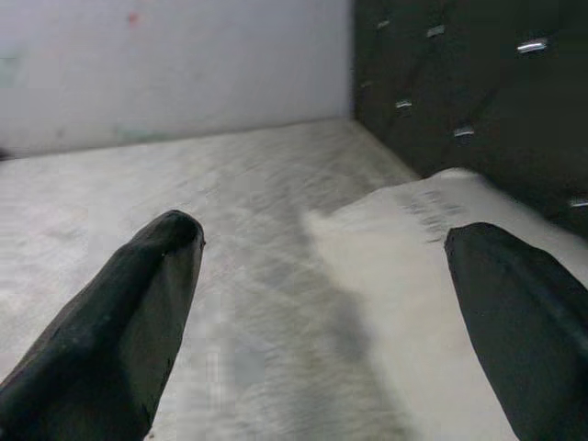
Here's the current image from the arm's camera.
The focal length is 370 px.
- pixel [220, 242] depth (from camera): 80.1 centimetres
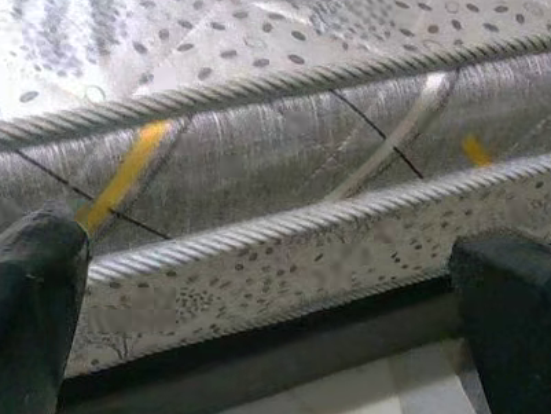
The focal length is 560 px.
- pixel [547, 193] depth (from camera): 39.7 centimetres
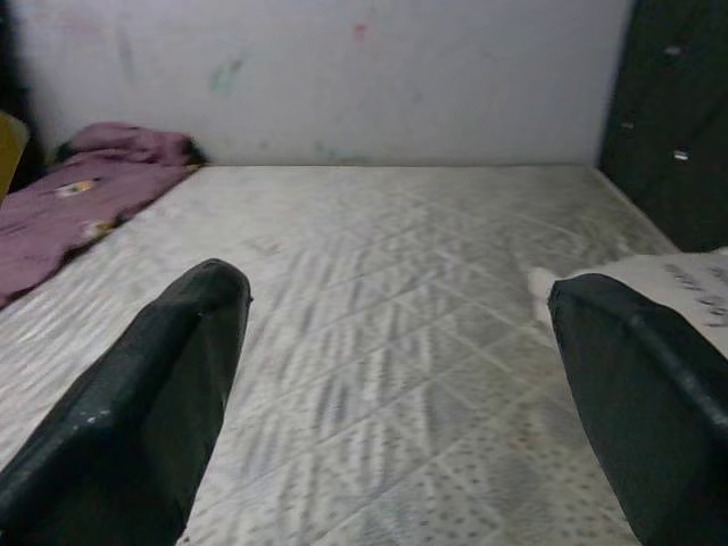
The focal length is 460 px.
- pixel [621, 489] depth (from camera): 7.9 centimetres
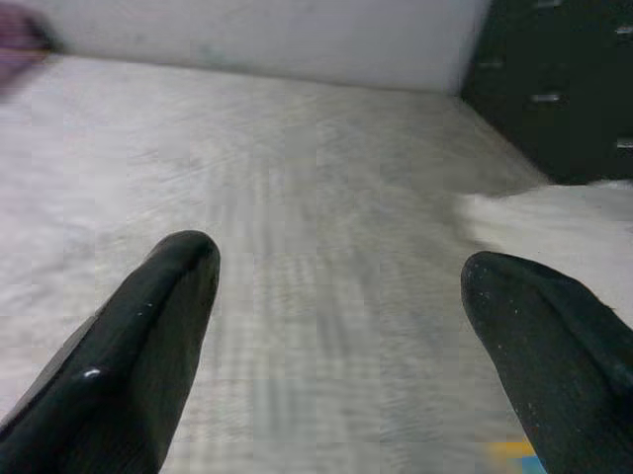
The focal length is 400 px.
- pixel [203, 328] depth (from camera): 9.7 centimetres
